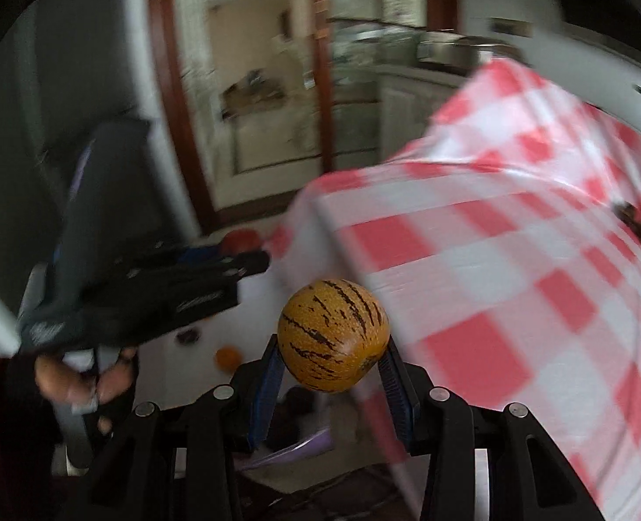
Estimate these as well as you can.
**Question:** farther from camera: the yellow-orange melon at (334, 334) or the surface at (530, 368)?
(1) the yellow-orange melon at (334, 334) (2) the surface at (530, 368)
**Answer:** (2) the surface at (530, 368)

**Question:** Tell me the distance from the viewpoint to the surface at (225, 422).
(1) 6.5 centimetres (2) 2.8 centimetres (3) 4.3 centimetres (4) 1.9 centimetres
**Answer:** (1) 6.5 centimetres

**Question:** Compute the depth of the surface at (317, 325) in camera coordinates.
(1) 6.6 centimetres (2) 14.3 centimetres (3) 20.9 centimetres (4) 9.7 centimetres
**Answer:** (4) 9.7 centimetres

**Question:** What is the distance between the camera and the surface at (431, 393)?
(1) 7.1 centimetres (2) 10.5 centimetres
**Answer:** (1) 7.1 centimetres

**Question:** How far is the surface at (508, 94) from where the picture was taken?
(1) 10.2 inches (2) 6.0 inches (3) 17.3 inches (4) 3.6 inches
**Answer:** (1) 10.2 inches

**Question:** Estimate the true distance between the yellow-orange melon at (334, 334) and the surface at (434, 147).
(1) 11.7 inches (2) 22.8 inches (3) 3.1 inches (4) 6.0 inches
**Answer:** (1) 11.7 inches

